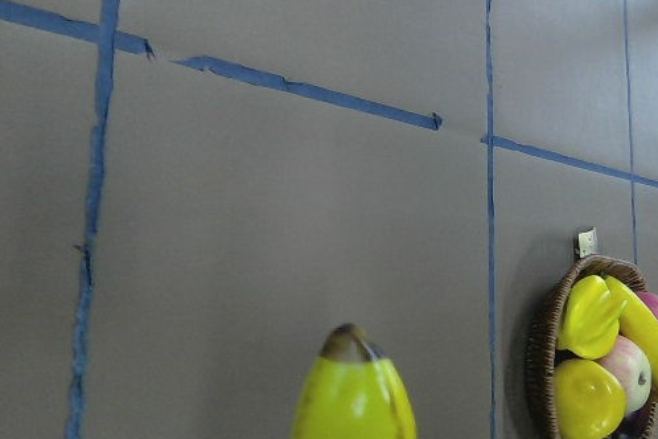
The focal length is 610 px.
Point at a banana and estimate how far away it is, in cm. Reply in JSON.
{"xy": [353, 426], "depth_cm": 15.4}
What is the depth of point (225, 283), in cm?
36.3
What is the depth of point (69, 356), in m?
0.295
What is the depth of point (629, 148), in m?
0.875
